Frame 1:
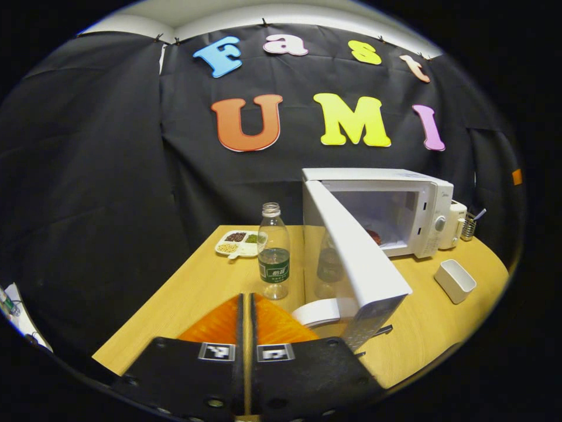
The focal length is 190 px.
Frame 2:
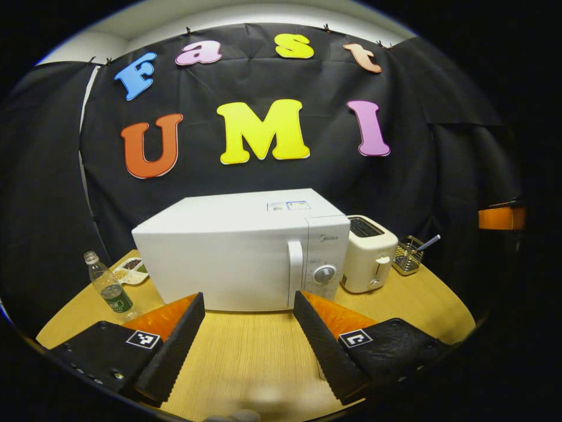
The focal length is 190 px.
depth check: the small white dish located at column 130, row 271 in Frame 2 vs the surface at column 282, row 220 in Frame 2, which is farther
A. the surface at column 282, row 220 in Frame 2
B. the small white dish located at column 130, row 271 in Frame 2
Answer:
B
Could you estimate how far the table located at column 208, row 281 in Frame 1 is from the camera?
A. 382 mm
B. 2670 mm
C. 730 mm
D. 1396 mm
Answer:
A
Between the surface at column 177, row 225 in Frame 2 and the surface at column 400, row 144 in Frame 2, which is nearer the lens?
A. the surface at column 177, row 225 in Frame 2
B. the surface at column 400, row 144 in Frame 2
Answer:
A
